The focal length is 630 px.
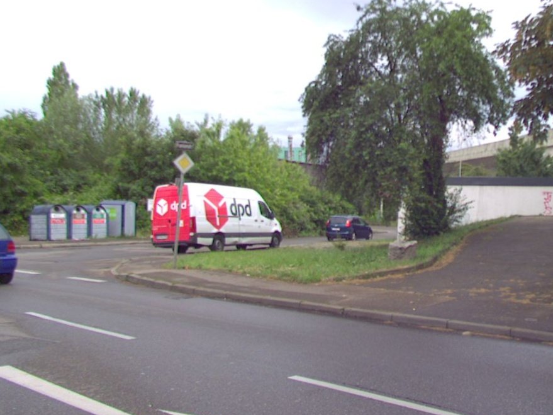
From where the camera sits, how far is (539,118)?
8113 mm

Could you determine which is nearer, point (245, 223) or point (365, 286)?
point (365, 286)

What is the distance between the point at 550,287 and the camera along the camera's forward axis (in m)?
10.8

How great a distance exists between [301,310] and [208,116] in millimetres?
39006

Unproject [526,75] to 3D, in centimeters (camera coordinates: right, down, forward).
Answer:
(342, -176, 821)

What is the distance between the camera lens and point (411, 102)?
1845 centimetres

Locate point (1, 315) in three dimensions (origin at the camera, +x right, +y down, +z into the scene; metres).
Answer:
(-4.15, 1.62, 10.42)

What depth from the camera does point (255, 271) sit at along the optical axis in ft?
50.5

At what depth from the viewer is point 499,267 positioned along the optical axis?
1264 centimetres

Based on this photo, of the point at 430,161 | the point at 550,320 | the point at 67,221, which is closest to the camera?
the point at 550,320

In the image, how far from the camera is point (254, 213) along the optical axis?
88.1ft

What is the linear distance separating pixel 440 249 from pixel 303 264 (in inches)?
131

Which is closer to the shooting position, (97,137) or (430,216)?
(430,216)

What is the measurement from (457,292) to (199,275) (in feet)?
21.0

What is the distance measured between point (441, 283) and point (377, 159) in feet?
16.1

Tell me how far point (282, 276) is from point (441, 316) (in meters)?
5.28

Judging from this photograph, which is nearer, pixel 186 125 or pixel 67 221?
pixel 67 221

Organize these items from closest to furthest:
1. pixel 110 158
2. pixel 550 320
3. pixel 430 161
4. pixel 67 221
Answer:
1. pixel 550 320
2. pixel 430 161
3. pixel 67 221
4. pixel 110 158

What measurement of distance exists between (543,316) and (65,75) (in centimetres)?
5570

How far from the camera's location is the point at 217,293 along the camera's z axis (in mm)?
12546

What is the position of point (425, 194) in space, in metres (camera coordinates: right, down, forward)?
(3.75, -0.30, 15.39)

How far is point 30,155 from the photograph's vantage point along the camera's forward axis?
40.9m

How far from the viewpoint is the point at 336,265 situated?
14445 millimetres
